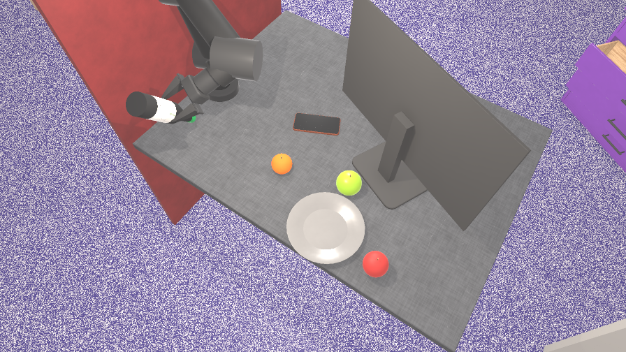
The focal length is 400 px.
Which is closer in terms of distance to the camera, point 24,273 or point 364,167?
point 364,167

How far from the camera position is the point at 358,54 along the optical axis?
1.138 meters

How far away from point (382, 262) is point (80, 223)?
59.70 inches

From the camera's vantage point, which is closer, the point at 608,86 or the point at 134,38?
the point at 134,38

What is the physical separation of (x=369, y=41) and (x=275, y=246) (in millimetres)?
1093

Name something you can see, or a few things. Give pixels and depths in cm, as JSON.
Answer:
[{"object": "monitor", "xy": [423, 123], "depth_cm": 101.1}, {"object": "bottle", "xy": [154, 108], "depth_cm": 97.5}, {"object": "phone", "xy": [316, 123], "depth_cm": 138.9}, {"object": "plate", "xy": [325, 228], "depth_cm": 118.5}]

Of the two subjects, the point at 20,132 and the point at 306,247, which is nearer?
the point at 306,247

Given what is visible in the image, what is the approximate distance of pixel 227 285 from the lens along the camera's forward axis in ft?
5.748

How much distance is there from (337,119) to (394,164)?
0.319 m

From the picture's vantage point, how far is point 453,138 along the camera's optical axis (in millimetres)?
935

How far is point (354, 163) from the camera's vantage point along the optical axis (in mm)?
1302

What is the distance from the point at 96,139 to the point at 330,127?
143.9 cm

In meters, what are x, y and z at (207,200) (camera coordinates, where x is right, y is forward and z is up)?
(-0.516, 1.973, -0.118)

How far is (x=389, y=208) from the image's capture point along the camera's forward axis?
122.3cm

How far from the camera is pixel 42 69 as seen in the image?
2417 mm

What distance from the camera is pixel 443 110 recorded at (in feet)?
3.021

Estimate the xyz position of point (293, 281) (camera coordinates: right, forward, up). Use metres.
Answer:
(-0.087, 1.767, -0.465)

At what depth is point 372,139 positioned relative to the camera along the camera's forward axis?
137.0cm
